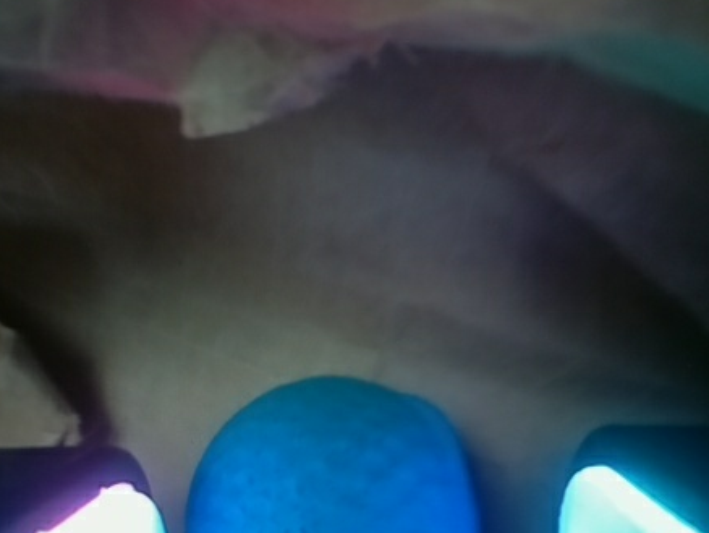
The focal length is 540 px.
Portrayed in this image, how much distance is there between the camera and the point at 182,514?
96 millimetres

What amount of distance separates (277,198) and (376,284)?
0.082ft

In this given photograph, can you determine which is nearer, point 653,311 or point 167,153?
point 653,311

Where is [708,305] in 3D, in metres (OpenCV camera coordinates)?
(0.056, 0.006, 0.084)

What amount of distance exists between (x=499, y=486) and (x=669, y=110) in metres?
0.067

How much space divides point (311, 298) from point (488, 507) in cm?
4.6

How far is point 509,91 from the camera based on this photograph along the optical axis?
0.312 feet

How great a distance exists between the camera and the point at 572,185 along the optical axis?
91 mm

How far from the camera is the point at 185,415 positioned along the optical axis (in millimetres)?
100

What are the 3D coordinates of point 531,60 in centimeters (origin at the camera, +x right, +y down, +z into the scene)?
(3.1, -3.6, 9.4)

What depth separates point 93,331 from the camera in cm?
10.6

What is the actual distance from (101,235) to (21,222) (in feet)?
0.071

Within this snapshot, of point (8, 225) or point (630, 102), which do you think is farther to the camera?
point (8, 225)

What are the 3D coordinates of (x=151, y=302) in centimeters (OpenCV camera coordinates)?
(-4.1, 0.7, 10.5)

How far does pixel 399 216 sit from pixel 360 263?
1.1cm

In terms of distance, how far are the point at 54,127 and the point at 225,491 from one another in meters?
0.088

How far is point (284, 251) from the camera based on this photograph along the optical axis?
0.318 ft

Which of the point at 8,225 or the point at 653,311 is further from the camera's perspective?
the point at 8,225

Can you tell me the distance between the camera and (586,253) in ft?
0.293

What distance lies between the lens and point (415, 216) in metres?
0.096

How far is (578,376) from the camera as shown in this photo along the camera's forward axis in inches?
3.40
